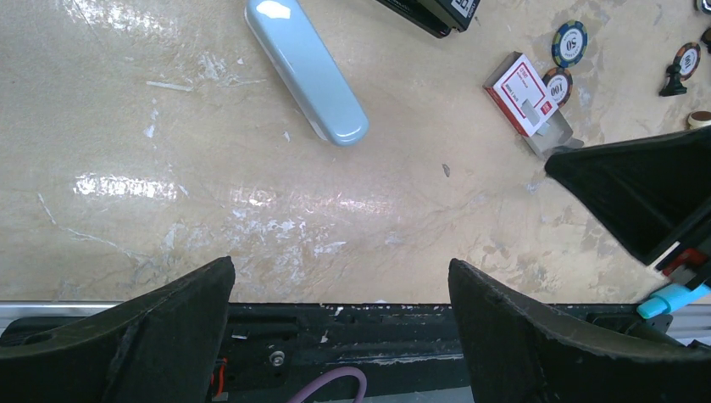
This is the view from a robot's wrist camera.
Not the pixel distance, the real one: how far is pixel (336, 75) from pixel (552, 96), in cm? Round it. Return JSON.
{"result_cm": 23}
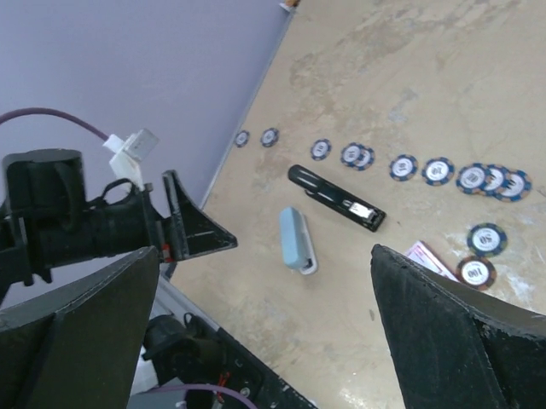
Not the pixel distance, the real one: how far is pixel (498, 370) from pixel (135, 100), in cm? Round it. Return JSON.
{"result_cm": 74}
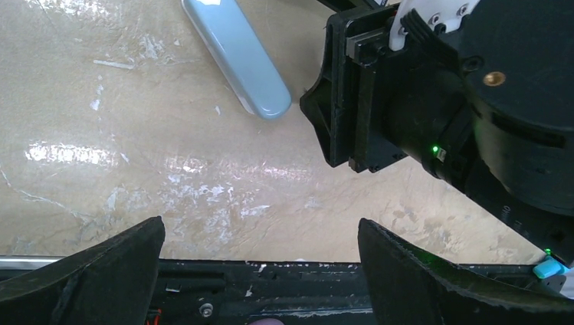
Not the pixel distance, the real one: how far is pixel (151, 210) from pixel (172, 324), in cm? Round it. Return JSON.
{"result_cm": 12}
